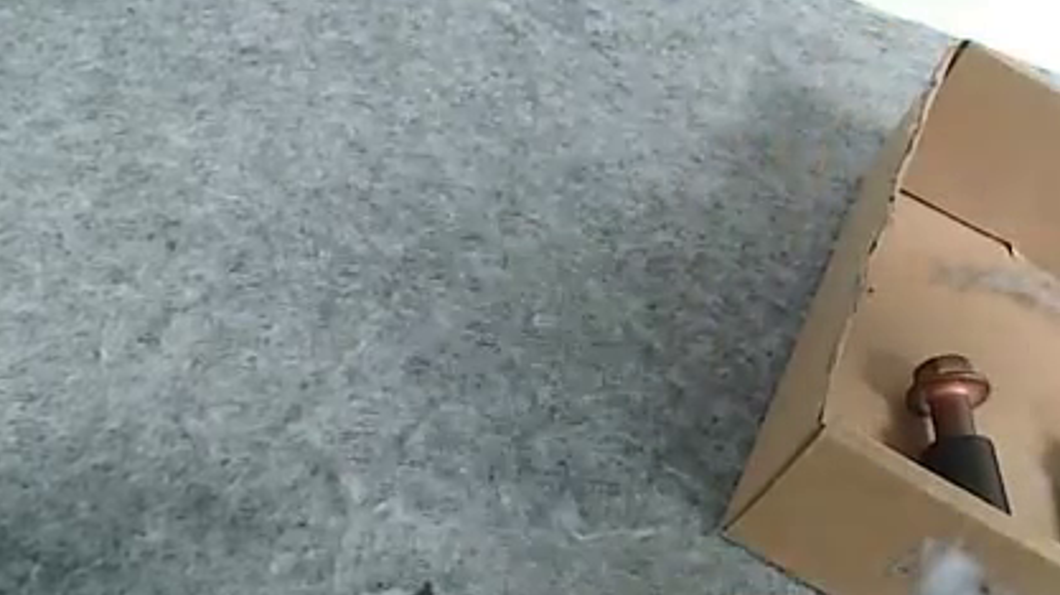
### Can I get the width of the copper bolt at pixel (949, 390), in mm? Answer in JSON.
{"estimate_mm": 19}

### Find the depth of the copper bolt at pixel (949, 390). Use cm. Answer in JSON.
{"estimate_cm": 29.2}

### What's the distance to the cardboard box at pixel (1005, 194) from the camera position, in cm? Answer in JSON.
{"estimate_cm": 33.3}

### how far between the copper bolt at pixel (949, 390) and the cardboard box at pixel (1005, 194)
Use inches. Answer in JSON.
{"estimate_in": 3.1}

